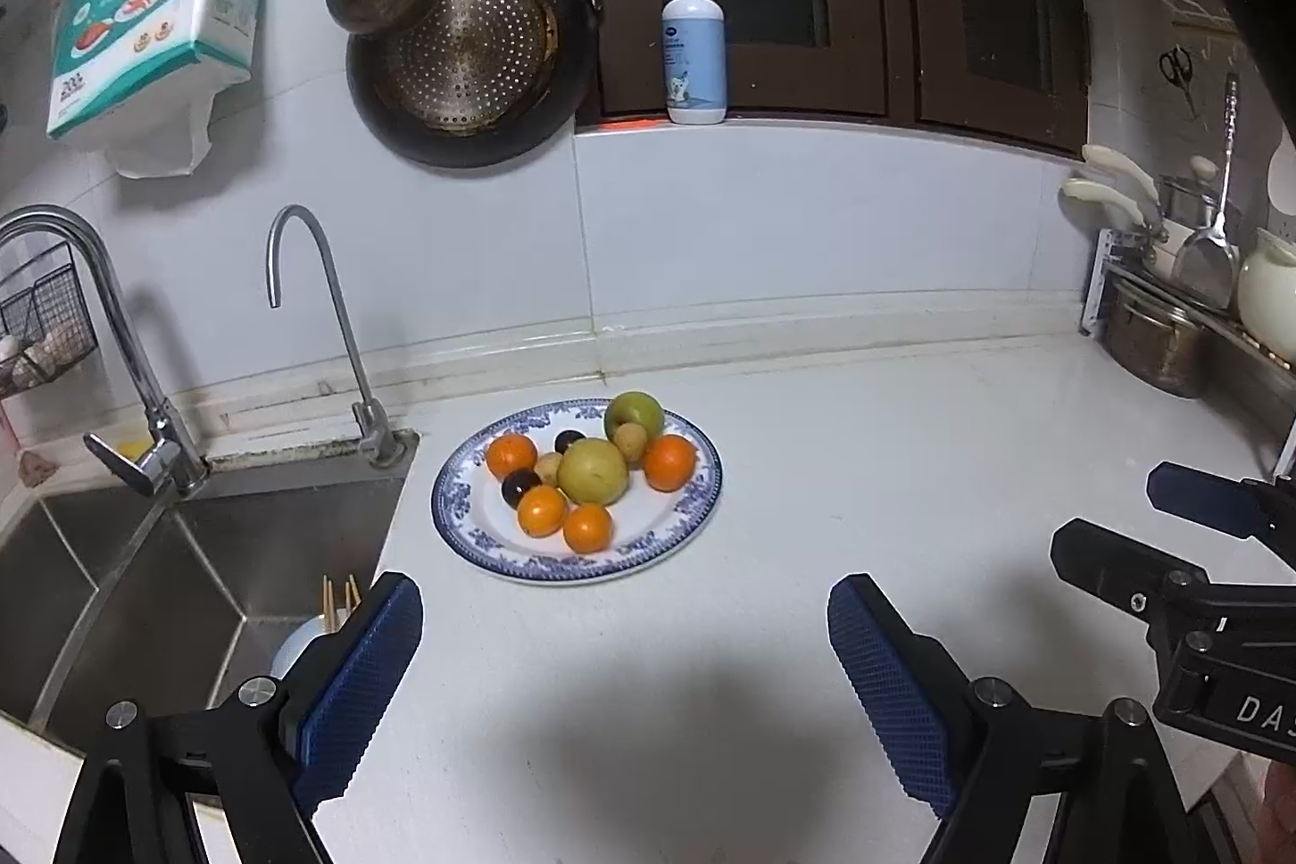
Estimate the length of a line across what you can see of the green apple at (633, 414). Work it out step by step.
True span: about 4.6 cm
Edges: (605, 414), (664, 416)
Span in pixels = sqrt((664 - 605)^2 + (416 - 414)^2) = 59 px
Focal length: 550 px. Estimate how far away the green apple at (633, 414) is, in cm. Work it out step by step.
Distance from the camera = focal length * true span / span in pixels = 550 * 4.6 / 59 = 42.9 cm
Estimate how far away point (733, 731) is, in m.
0.24
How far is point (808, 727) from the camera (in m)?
0.24
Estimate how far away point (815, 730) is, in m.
0.23
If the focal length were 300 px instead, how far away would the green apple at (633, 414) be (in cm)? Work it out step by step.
Distance from the camera = focal length * true span / span in pixels = 300 * 4.6 / 59 = 23.4 cm
